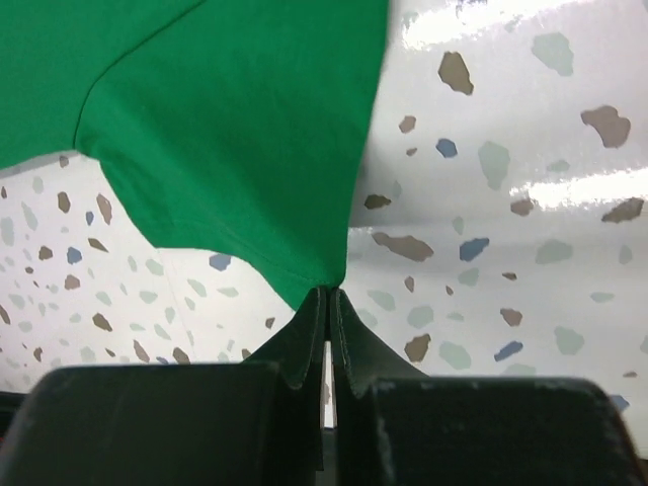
What's the range from the camera to point 272,153 in mm? Tell me briefly.
Answer: Along the camera's viewing axis, point 272,153 is 201 millimeters out.
Estimate the camera's range to point 12,145. In mm, please. Tell me briefly.
Answer: Point 12,145 lies at roughly 266 millimeters from the camera.
How far is point 521,221 from where the picture was taken in mm? Tell me briefly.
Answer: The range from the camera to point 521,221 is 178 millimeters.
